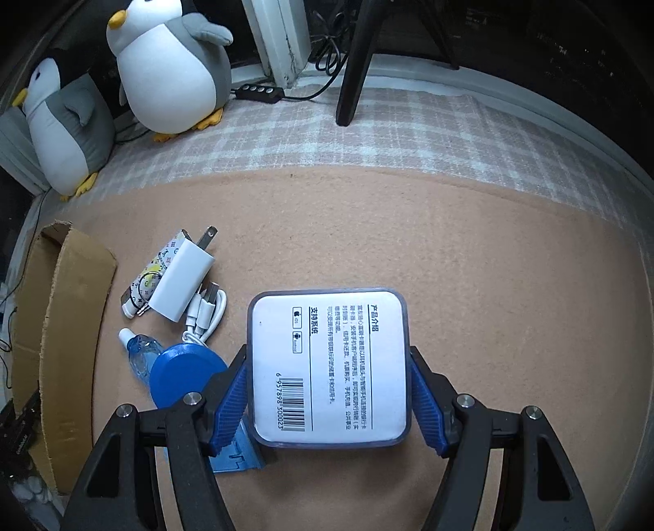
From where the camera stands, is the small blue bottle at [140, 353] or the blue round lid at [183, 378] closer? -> blue round lid
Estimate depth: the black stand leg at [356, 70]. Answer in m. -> 0.151
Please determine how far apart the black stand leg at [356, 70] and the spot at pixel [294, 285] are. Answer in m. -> 0.181
